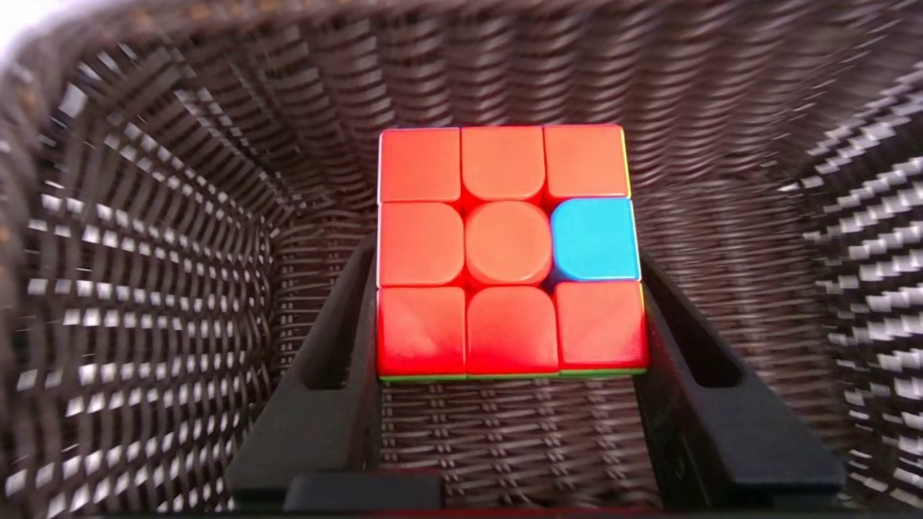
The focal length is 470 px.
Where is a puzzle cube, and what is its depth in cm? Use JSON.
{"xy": [509, 249], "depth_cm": 10.7}
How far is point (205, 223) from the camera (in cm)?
17.4
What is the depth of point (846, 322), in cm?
17.9
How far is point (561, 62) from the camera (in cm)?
14.3
